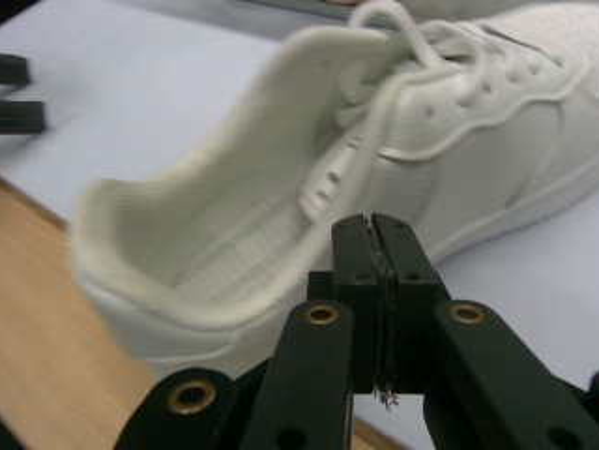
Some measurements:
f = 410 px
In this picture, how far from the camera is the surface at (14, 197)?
0.31 m
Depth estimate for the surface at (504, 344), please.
0.06 m
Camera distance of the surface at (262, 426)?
0.05 m
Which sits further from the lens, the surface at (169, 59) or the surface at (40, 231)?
the surface at (169, 59)
